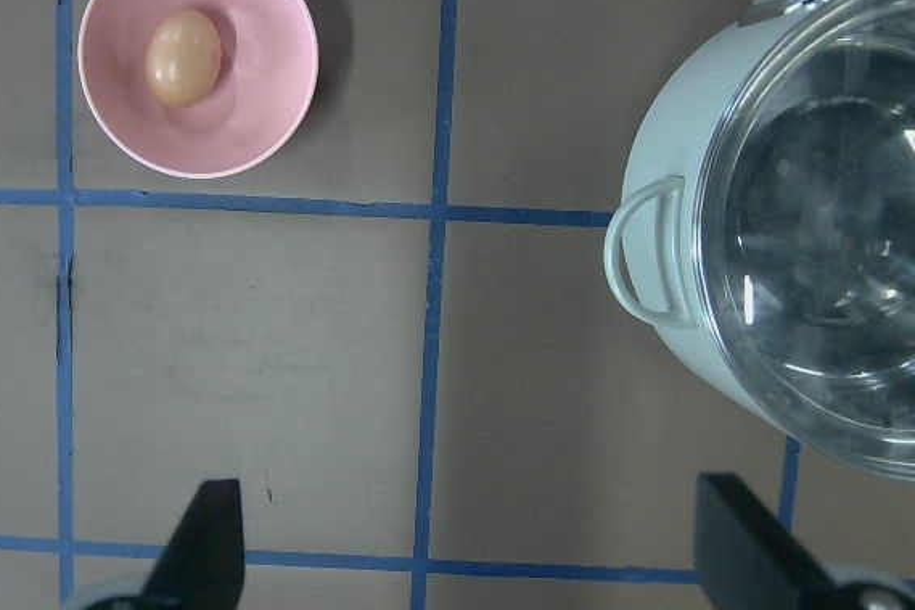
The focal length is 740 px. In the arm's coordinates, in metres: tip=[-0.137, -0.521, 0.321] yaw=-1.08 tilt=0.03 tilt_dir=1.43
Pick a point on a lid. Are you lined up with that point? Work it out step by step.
Lid: at (806, 195)
Where the gripper would land: (436, 271)
Error right in the picture ≈ 0.210 m
Error up in the picture ≈ 0.051 m
Picture right, in the arm's axes = (cos(yaw), sin(yaw)) = (cos(-1.08), sin(-1.08)) = (0.471, -0.882)
Picture up, in the arm's axes = (-sin(yaw), cos(yaw)) = (0.882, 0.471)
Move = error right · picture right + error up · picture up = 0.210 · (0.471, -0.882) + 0.051 · (0.882, 0.471) = (0.144, -0.161) m
New position = tip + move = (-0.137, -0.521) + (0.144, -0.161) = (0.007, -0.682) m
Length of the move = √(0.144² + (-0.161)²) = 0.216 m
Lined up (within 0.02 m)? 0.216 ≥ 0.02, so no
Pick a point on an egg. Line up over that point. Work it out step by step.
Egg: at (184, 50)
Where the gripper would land: (436, 271)
Error right in the picture ≈ -0.148 m
Error up in the picture ≈ 0.137 m
Picture right, in the arm's axes = (cos(yaw), sin(yaw)) = (cos(-1.08), sin(-1.08)) = (0.471, -0.882)
Picture up, in the arm's axes = (-sin(yaw), cos(yaw)) = (0.882, 0.471)
Move = error right · picture right + error up · picture up = -0.148 · (0.471, -0.882) + 0.137 · (0.882, 0.471) = (0.051, 0.195) m
New position = tip + move = (-0.137, -0.521) + (0.051, 0.195) = (-0.086, -0.326) m
Length of the move = √(0.051² + 0.195²) = 0.202 m
Lined up already (within 0.02 m)? 0.202 ≥ 0.02, so no
